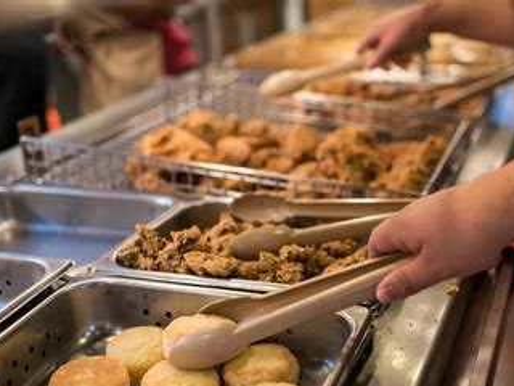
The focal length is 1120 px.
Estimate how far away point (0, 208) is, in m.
1.351
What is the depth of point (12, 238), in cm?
133.5
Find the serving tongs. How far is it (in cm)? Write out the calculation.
Position in the image: (280, 312)
Edges: (169, 357), (407, 259)
Apparent size = √((407 - 169)² + (357 - 259)²) = 257 px
True size ≈ 23.3 cm
Distance = focal length × true size / apparent size = 1120 × 23.3 / 257 = 101.5 cm
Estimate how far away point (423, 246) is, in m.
1.003
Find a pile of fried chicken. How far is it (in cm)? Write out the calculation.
Position in the image: (288, 151)
Edges: (137, 145), (439, 158)
Apparent size = √((439 - 137)² + (158 - 145)²) = 302 px
True size ≈ 38.4 cm
Distance = focal length × true size / apparent size = 1120 × 38.4 / 302 = 142.4 cm
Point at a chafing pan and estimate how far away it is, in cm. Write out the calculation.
Position in the image: (177, 224)
Edges: (90, 264), (285, 285)
Apparent size = √((285 - 90)² + (285 - 264)²) = 196 px
True size ≈ 22.3 cm
Distance = focal length × true size / apparent size = 1120 × 22.3 / 196 = 127.4 cm
